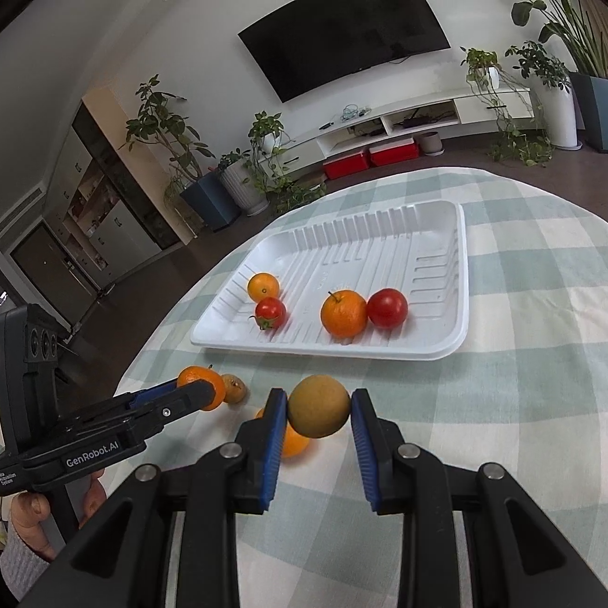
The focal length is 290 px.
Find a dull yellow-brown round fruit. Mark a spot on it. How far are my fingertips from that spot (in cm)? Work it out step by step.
Where the fingertips would meet: at (320, 404), depth ≈ 12.9 cm
Dull yellow-brown round fruit: at (319, 406), depth ≈ 11.2 cm
Ahead = object depth − fingertip depth = 11.2 − 12.9 = -1.7 cm
Right of the fingertips ≈ 0.0 cm
Down from the fingertips ≈ -0.4 cm
Straight-line distance = √(ahead² + right² + down²) = √((-1.7)² + 0.0² + (-0.4)²) = 1.7 cm
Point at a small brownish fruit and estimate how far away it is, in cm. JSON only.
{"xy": [235, 388], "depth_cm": 22.7}
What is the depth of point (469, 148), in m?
1.443
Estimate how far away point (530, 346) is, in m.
0.148
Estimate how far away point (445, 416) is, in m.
0.151
